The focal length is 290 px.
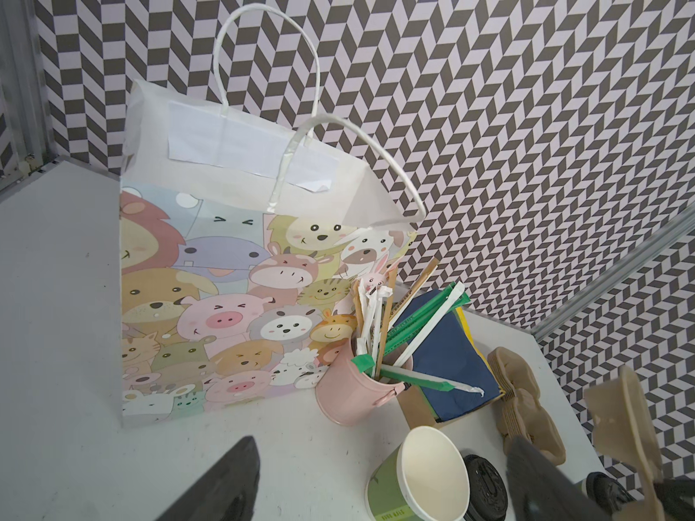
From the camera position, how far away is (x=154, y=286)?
0.636 feet

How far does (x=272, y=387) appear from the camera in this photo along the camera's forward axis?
370 mm

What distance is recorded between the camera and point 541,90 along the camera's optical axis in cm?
47.3

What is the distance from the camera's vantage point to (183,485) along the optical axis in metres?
0.292

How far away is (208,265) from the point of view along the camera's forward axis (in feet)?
0.652

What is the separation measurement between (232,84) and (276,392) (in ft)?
1.374

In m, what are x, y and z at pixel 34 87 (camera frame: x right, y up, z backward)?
(-0.417, 0.216, -0.449)

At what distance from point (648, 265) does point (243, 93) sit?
968mm

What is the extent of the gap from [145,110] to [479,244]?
0.632 meters

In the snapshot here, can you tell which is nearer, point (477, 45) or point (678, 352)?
point (477, 45)

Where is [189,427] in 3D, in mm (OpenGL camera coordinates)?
(-173, -175, -327)

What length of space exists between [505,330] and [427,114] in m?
0.632

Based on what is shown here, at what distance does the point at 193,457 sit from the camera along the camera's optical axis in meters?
0.310

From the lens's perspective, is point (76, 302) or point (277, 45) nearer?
point (76, 302)

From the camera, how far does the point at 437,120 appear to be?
49.7 centimetres

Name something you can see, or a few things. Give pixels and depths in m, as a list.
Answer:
- open green cup (419, 478): 0.322 m
- cartoon-animal paper bag (221, 292): 0.223 m

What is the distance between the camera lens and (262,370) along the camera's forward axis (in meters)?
0.332

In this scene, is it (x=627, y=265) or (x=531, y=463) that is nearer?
(x=531, y=463)
